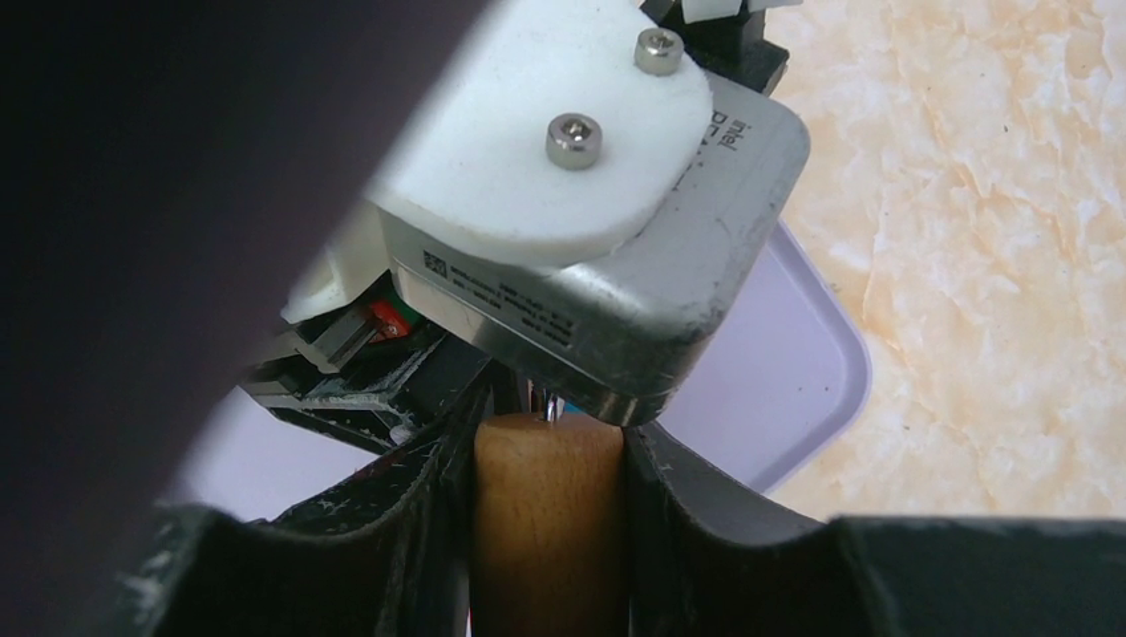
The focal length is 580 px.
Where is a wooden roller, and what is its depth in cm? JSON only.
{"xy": [549, 589], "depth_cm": 9.5}
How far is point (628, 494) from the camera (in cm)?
10.7
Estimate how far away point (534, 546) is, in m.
0.10
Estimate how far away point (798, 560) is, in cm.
4.1
